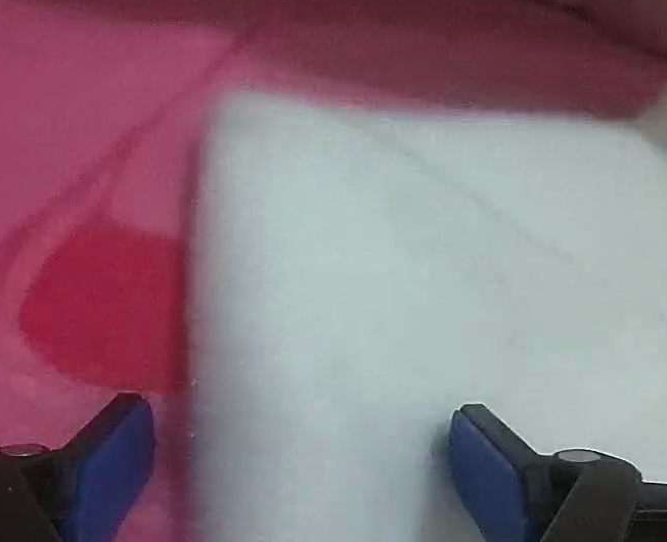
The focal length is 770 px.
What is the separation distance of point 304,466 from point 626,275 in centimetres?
12.3

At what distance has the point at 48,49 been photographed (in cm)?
21.2

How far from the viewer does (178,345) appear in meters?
0.164

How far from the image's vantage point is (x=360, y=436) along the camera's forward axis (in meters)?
0.146

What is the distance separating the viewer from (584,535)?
3.26 inches

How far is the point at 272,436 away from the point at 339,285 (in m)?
0.040

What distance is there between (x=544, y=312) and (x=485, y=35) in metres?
0.153

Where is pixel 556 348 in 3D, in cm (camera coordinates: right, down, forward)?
(5.4, 1.9, 18.3)

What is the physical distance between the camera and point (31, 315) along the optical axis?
0.155 meters

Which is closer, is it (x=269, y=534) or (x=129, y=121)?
(x=269, y=534)

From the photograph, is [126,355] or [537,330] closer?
[126,355]

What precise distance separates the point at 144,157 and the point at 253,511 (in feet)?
0.339

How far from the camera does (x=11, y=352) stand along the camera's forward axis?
14.8 centimetres

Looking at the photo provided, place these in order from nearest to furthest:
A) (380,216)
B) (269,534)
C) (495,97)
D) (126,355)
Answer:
(269,534)
(126,355)
(380,216)
(495,97)

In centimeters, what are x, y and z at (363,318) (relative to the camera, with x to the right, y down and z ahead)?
(0.6, 1.0, 16.4)

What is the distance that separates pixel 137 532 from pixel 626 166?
0.200 m

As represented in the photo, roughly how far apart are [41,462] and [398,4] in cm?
24.5

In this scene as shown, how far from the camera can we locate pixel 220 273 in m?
0.163

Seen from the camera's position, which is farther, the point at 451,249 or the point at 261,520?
the point at 451,249

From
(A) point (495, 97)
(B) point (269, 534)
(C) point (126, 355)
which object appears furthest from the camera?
(A) point (495, 97)

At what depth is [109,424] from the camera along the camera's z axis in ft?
0.398

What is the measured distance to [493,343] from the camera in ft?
0.575

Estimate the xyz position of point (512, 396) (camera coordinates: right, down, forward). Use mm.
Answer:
(39, 28, 166)
